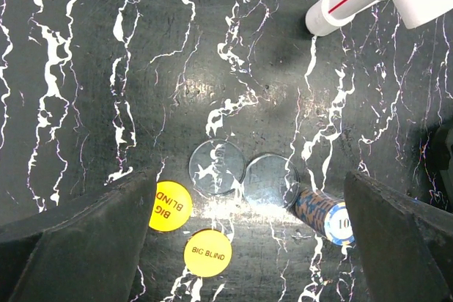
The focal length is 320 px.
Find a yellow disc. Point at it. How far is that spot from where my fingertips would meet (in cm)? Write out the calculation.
Where the fingertips would meet: pixel (248, 174), depth ≈ 14.9 cm
Yellow disc: pixel (208, 246), depth ≈ 32.0 cm
Ahead = object depth − fingertip depth = 32.0 − 14.9 = 17.1 cm
Right of the fingertips ≈ -4.3 cm
Down from the fingertips ≈ 9.4 cm
Distance = √(ahead² + right² + down²) = √(17.1² + (-4.3)² + 9.4²) = 20.0 cm
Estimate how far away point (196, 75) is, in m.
0.316
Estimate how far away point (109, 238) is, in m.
0.103
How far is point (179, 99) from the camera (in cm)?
31.2
